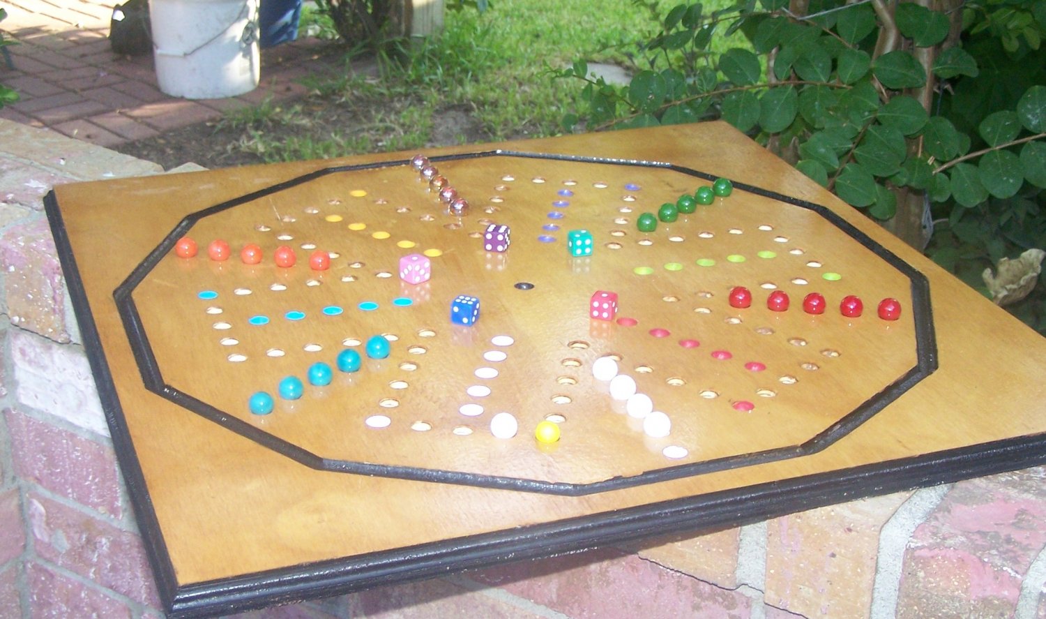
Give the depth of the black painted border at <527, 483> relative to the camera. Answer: 85.3 centimeters
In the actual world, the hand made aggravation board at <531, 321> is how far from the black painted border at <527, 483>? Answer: 17.6 centimeters
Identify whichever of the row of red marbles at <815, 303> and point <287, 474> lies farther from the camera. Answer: the row of red marbles at <815, 303>
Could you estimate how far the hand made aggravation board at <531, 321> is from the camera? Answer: 100.7 centimeters
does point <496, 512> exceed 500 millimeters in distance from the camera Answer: yes
